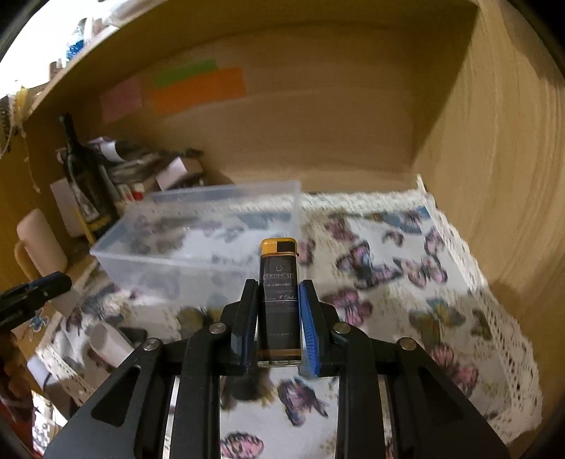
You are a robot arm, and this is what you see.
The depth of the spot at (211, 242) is 0.323 m.
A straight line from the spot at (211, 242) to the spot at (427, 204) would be 0.352 m long.
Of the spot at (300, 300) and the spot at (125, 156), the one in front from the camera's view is the spot at (300, 300).
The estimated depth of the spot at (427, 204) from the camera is 0.293 m.
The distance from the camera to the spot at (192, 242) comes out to 0.329 m.
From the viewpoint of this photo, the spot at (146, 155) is 0.385 m away.
